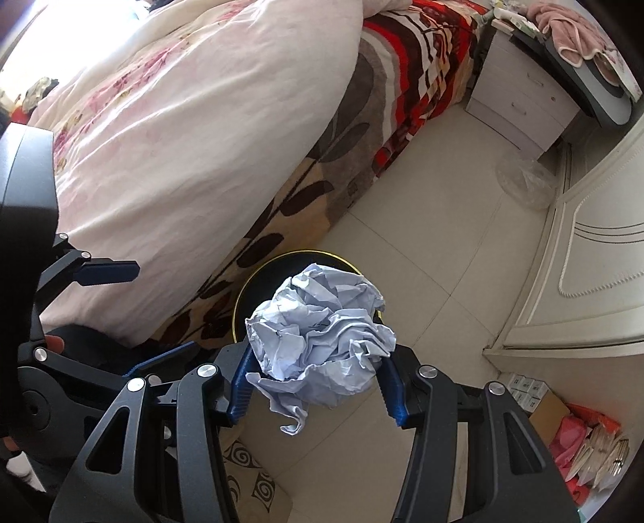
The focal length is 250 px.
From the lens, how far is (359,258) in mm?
647

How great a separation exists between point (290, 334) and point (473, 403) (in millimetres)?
70

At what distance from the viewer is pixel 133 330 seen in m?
0.240

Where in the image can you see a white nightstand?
[519, 105]

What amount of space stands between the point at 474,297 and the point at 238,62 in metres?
0.724

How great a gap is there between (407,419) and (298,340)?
4.6cm

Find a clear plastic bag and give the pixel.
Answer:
(523, 181)

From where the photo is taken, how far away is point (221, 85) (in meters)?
0.185

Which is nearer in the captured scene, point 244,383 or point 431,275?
point 244,383

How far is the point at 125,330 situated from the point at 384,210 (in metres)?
0.660

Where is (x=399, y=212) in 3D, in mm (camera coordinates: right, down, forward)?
(237, -150, 670)

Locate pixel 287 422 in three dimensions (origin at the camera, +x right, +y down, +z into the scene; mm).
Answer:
(-75, 411, 549)

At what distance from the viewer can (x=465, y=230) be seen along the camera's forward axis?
63.8 cm

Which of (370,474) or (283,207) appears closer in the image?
(283,207)

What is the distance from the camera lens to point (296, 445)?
52.9 cm

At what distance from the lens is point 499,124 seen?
2.232 feet

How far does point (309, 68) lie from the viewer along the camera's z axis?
199 millimetres

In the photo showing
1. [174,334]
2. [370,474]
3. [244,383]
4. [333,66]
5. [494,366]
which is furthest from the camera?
[494,366]

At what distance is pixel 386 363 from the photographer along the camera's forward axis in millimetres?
86
